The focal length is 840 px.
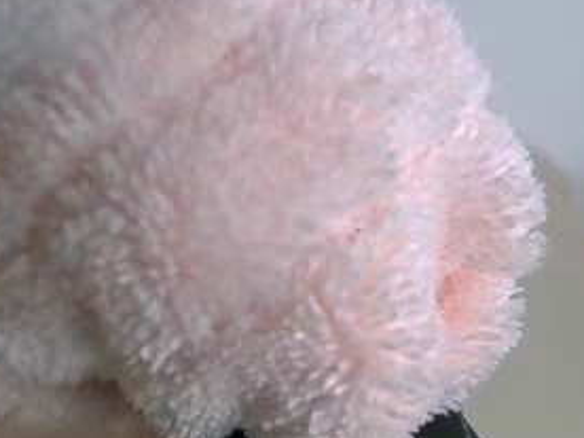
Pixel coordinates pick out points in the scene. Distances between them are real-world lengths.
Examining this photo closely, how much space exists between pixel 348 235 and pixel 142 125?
0.017m

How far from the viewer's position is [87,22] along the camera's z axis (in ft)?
0.202

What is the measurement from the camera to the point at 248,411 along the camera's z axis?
2.51 inches

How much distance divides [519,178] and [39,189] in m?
0.043

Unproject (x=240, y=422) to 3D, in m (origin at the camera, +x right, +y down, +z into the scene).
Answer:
(-0.004, 0.016, 0.064)

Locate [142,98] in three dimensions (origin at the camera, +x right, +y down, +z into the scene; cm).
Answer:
(-1.1, -0.9, 6.1)

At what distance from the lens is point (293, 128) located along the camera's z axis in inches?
2.51

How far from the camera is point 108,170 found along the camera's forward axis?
0.197ft

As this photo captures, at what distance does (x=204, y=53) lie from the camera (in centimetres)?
6.3

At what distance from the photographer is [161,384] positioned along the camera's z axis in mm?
62

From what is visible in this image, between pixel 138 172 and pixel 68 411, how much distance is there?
2.4cm

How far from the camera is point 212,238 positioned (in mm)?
60

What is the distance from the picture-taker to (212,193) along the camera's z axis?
61 mm

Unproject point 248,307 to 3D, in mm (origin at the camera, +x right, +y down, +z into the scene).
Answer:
(-3, 7, 62)

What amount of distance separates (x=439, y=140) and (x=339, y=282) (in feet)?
0.054

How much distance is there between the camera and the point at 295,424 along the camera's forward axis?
2.48 inches
